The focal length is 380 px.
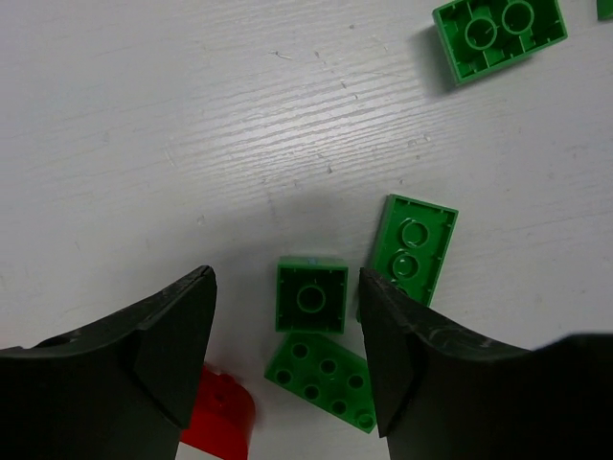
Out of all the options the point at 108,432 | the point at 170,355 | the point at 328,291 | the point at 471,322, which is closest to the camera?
the point at 108,432

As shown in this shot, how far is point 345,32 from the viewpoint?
0.17m

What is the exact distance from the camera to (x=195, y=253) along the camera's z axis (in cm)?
19.0

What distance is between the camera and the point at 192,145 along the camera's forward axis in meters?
0.18

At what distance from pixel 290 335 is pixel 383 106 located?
0.394 ft

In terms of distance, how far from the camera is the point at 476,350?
0.227 ft

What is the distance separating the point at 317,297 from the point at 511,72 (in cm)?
14.1

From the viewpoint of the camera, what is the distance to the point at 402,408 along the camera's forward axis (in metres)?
0.08

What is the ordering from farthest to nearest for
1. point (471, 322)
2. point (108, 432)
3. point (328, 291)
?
point (471, 322) > point (328, 291) > point (108, 432)

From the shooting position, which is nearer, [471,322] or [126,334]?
[126,334]

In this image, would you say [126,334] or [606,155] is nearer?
[126,334]

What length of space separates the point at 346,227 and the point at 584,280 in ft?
0.41

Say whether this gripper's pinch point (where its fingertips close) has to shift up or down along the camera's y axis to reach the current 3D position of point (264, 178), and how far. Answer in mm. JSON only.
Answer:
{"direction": "up", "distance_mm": 44}

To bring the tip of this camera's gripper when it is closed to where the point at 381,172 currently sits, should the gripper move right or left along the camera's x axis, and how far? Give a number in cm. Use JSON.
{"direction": "right", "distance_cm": 4.6}

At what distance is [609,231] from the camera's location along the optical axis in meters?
0.19

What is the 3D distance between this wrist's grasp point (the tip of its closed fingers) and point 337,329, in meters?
0.04

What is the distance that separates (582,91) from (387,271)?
12.7 centimetres

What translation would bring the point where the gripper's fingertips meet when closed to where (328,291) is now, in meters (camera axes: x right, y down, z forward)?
(0.018, 0.010, 0.023)

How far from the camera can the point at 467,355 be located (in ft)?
0.21

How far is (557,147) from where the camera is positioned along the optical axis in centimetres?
18.1

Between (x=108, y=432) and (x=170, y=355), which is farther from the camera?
(x=170, y=355)

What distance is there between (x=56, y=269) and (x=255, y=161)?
0.12 metres

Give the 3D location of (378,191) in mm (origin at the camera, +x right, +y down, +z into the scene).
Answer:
(39, -21, 185)

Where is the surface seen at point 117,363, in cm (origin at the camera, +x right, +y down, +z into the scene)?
(-3.5, 2.5, 7.1)

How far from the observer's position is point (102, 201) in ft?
0.61

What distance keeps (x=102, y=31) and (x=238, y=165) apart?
0.291 ft

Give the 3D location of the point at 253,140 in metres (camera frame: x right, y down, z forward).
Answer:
(-0.022, -0.045, 0.182)
